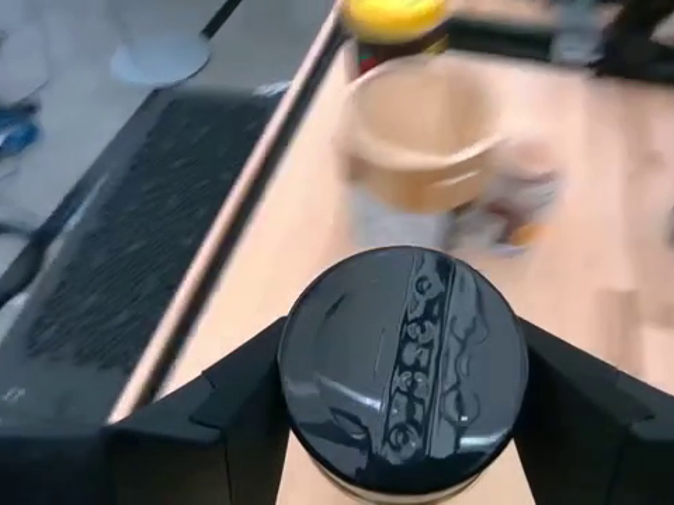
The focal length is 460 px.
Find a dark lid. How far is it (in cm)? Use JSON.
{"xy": [400, 357], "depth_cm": 8.0}
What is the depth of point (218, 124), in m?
0.763
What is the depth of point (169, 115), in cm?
78.2
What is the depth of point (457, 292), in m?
0.085
